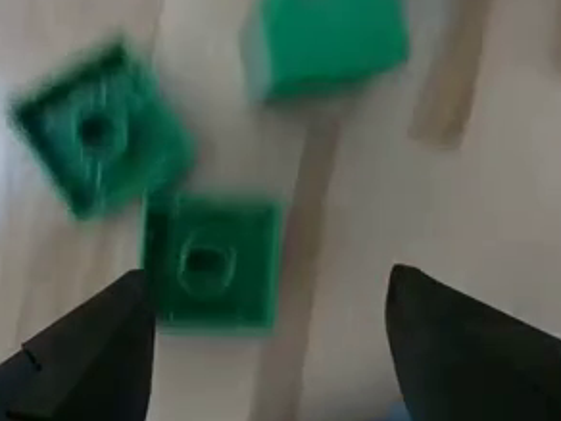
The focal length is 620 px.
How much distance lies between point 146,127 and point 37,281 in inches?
2.06

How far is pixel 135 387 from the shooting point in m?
0.088

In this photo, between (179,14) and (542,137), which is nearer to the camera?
(179,14)

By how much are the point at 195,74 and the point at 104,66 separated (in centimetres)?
3.0

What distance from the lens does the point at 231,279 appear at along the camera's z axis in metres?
0.145

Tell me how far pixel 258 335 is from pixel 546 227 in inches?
3.42

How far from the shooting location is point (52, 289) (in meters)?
0.156

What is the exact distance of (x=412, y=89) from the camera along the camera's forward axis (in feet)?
0.564

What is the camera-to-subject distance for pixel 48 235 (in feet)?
0.507

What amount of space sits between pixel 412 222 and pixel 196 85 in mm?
69

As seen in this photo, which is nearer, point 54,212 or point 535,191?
point 54,212

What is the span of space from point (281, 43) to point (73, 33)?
0.056 meters

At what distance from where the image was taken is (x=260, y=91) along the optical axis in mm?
149

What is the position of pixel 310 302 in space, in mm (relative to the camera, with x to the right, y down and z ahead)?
(7, 25, 171)

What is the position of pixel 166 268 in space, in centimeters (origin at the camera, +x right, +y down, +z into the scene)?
(-2.7, 1.3, 14.1)

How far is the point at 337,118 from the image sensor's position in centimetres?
16.8

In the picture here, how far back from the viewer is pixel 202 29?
158 millimetres

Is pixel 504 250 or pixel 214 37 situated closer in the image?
pixel 214 37

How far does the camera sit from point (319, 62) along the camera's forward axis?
0.442ft

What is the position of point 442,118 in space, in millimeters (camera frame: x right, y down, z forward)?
(43, -25, 175)
